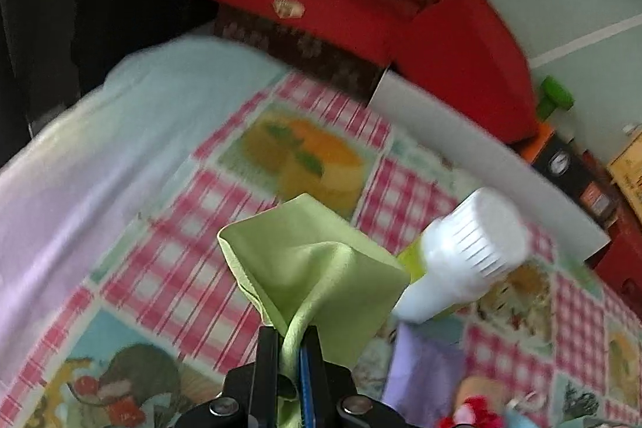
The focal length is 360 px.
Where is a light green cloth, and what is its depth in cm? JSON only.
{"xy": [301, 263], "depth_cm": 13.8}
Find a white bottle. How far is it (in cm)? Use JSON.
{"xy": [470, 248], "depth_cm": 17.7}
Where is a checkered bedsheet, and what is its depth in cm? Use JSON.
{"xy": [557, 340], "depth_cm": 27.9}
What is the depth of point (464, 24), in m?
0.306
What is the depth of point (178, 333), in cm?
19.8
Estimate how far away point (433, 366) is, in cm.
21.8
